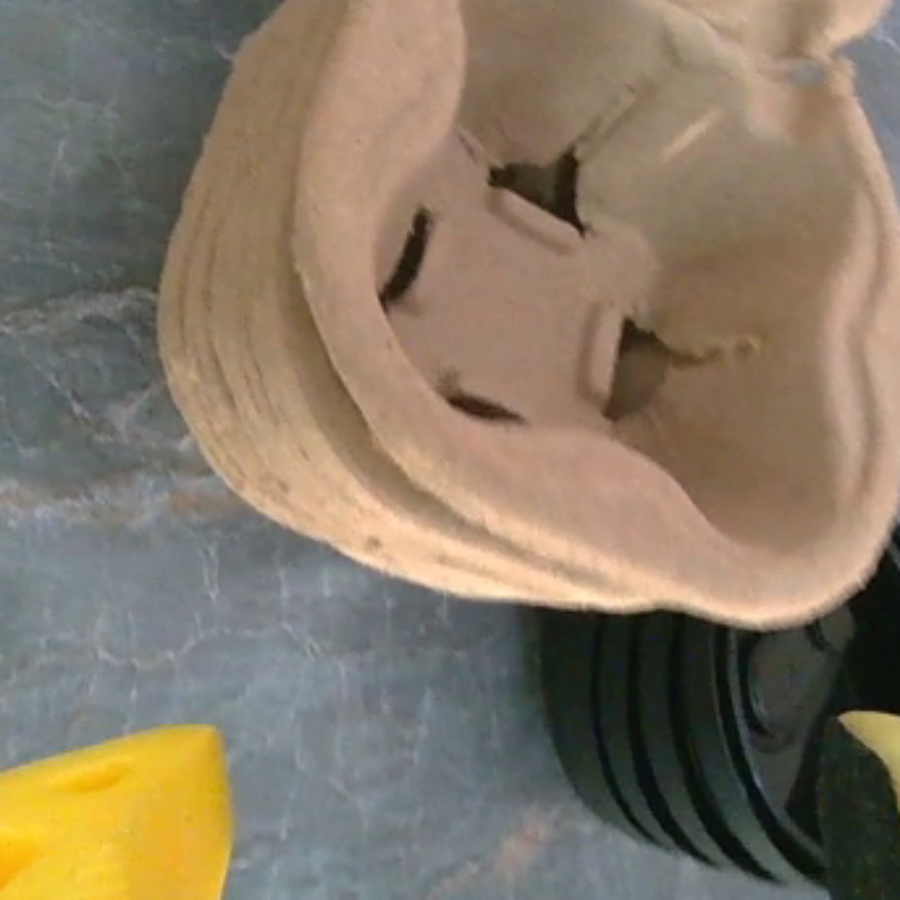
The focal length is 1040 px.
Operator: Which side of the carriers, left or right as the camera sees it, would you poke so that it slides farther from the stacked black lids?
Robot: right
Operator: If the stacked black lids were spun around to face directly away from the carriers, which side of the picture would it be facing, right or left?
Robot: right
